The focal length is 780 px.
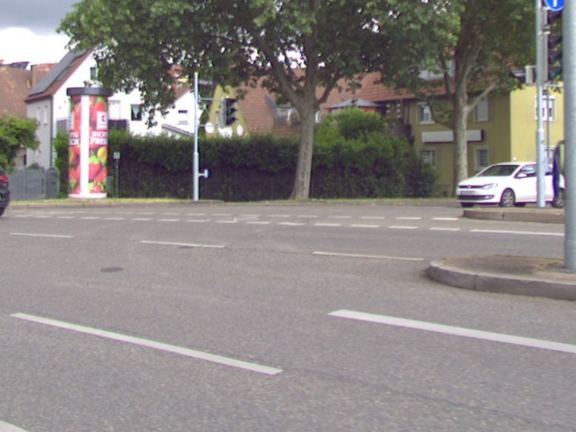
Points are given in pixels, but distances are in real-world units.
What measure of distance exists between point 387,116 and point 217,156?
18.4m

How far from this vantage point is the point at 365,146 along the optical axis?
39908 millimetres

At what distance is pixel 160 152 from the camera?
127 ft

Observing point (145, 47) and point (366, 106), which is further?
point (366, 106)

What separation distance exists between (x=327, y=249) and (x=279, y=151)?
94.2 ft

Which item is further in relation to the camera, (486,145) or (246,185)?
(486,145)

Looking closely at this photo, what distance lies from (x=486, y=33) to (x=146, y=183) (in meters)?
18.0

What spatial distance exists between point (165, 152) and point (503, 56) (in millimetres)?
17125

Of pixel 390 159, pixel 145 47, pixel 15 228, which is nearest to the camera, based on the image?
pixel 15 228

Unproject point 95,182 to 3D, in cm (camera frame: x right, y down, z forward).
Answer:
(-683, -112, 2713)

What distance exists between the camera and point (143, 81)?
28.9 m

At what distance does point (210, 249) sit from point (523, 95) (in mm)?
37752

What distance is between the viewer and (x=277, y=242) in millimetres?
11264

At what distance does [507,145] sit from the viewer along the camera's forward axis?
1767 inches

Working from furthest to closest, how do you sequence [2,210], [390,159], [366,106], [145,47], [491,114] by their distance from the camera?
[366,106]
[491,114]
[390,159]
[145,47]
[2,210]

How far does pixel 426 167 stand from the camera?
41.3m

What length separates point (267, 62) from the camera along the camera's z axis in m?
35.6

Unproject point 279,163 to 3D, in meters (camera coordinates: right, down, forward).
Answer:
(-0.51, -2.60, 39.57)

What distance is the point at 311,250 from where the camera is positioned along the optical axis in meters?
10.4

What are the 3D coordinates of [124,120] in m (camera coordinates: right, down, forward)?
(-12.17, -6.91, 57.00)

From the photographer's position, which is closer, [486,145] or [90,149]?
[90,149]

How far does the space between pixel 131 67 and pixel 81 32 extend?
315 cm

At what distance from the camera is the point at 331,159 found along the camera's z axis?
39.2 meters
